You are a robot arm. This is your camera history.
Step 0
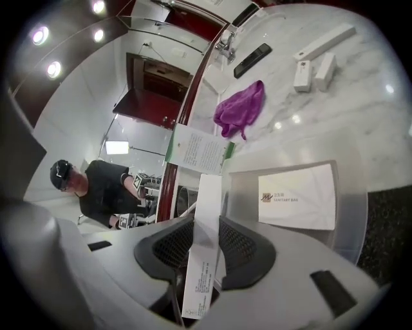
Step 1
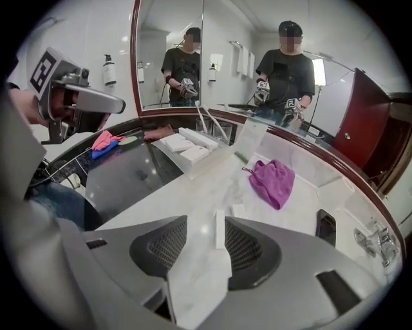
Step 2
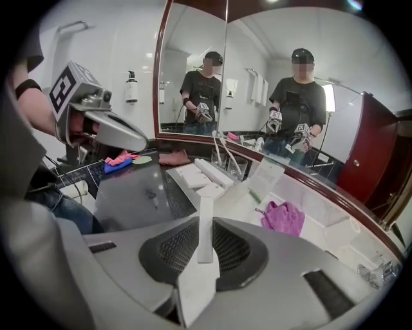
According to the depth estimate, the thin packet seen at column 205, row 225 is 108 mm from the camera.
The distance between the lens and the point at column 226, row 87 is 755 mm.
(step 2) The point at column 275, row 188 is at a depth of 338 mm.
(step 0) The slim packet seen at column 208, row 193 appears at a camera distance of 120 mm.
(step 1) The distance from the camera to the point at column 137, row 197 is 211 mm.
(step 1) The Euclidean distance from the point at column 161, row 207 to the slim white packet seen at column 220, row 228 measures 134 mm.
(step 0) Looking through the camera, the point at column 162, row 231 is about 65 mm away.
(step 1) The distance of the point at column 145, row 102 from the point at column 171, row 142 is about 1517 mm.
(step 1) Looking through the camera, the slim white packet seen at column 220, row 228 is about 150 mm away.
